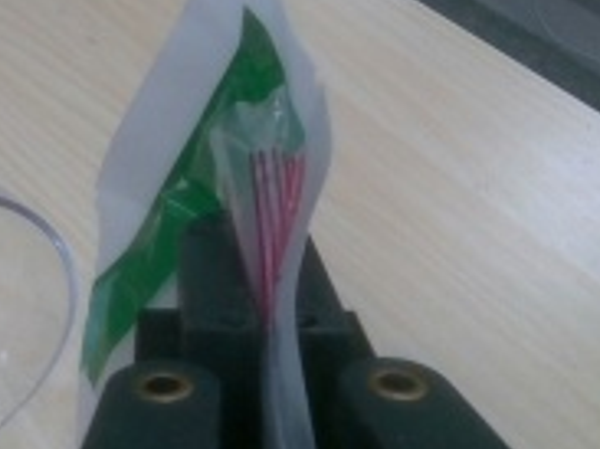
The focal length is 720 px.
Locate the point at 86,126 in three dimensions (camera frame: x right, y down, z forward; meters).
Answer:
(-0.113, -0.053, 0.367)

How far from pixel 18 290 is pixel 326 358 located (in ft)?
0.83

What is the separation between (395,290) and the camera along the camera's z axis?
1.139ft

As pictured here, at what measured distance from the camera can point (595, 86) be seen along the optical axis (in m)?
1.55

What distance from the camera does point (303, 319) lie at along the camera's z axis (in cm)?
8.5

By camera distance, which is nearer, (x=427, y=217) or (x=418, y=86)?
(x=427, y=217)

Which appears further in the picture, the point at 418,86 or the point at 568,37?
the point at 568,37

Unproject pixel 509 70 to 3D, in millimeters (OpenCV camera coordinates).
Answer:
(127, -96, 471)

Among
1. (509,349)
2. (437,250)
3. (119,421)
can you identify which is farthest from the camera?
(437,250)

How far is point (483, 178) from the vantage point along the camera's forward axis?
406 millimetres

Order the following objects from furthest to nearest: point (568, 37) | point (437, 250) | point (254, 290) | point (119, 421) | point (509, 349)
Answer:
point (568, 37) > point (437, 250) > point (509, 349) > point (254, 290) > point (119, 421)

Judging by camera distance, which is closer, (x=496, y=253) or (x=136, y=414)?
(x=136, y=414)

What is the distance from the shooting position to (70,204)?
334 mm

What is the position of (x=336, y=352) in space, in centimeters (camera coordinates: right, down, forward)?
(0.4, 1.4, 8.2)

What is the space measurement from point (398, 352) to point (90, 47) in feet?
0.80

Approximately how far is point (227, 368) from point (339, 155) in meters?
0.32

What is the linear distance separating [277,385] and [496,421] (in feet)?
0.85

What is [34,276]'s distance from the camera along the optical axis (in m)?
0.31

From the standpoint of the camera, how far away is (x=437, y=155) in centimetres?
40.9

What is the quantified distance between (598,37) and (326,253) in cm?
150.0

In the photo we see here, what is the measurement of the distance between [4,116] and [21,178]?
4.5 centimetres

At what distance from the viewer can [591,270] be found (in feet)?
1.25

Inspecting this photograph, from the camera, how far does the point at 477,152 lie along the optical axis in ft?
1.37
